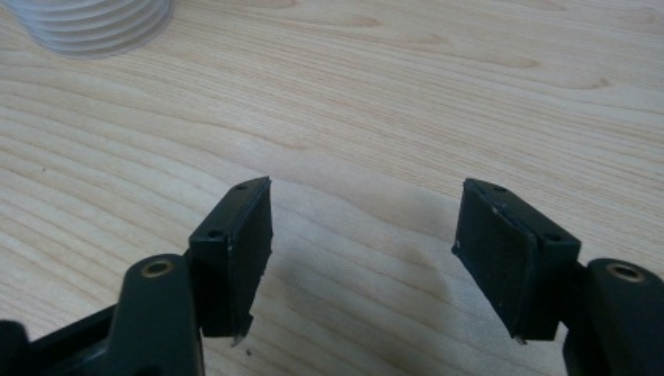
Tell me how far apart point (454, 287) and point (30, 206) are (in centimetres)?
15.3

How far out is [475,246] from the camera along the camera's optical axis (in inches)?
3.47

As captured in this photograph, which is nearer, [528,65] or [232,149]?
[232,149]

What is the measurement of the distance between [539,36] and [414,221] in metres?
0.14

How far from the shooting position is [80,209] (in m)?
0.12

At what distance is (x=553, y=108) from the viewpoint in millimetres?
156

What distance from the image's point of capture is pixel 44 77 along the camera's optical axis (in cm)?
15.8

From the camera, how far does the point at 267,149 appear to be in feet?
0.46

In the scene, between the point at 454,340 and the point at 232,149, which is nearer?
the point at 454,340

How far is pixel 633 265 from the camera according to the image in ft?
0.21

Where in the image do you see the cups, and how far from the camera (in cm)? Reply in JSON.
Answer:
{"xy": [97, 24], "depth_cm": 15.4}

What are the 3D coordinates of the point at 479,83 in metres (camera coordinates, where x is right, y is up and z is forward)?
(0.072, 0.050, 0.163)

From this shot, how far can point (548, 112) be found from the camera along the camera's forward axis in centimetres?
15.5

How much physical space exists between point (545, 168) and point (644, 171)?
0.04 m

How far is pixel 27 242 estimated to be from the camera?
0.382 feet

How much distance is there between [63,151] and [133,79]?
0.149ft

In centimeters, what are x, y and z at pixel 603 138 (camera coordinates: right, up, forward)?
(11.9, 2.1, 14.7)

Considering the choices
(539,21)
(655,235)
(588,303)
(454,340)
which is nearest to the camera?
(588,303)
